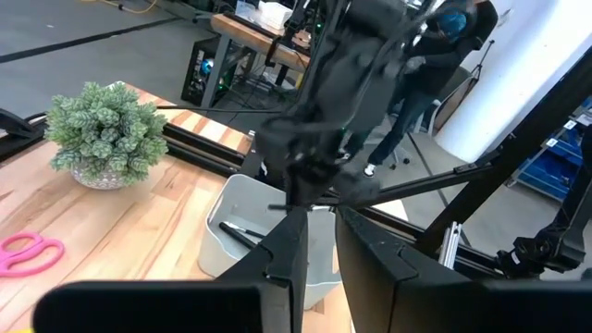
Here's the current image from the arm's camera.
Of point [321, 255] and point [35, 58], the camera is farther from point [35, 58].
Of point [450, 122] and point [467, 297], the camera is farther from point [450, 122].
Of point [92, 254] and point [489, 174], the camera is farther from point [489, 174].
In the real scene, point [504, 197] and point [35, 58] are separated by 201 inches, point to point.
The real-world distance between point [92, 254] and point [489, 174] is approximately 24 inches.
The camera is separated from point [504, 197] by 155 inches.
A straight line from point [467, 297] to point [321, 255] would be 19 inches long.
